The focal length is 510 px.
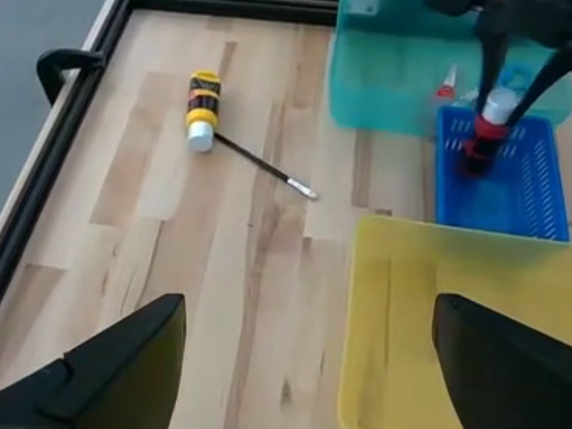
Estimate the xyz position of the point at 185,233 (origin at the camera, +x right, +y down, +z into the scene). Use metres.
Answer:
(-0.101, 0.020, 0.505)

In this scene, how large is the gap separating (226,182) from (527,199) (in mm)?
313

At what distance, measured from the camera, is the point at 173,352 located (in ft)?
0.311

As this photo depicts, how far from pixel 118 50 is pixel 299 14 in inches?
9.48

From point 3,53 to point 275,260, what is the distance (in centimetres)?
191.2

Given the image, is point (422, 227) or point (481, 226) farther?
point (481, 226)

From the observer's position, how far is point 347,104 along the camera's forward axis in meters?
0.558

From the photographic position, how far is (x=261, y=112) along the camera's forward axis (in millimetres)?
594

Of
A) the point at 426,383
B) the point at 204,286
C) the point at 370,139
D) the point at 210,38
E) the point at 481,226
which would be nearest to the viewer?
the point at 426,383

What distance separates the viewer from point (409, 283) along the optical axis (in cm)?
48.2

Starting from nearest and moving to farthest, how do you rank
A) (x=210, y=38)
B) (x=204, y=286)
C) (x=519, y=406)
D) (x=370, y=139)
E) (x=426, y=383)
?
1. (x=519, y=406)
2. (x=426, y=383)
3. (x=204, y=286)
4. (x=370, y=139)
5. (x=210, y=38)

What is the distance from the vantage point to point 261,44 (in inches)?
25.88

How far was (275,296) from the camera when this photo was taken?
473 millimetres

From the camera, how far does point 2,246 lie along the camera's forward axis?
478mm

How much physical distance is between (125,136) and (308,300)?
284 millimetres

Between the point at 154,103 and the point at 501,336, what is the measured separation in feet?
1.869

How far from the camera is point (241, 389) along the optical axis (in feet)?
1.398

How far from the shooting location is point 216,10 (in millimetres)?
683

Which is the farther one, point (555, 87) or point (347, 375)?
point (555, 87)

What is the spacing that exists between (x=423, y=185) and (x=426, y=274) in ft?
0.347

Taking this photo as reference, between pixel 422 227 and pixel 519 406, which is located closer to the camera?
pixel 519 406

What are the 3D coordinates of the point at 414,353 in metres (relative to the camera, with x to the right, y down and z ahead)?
(0.113, 0.123, 0.447)

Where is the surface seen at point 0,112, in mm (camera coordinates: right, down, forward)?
(-1015, -362, 1753)
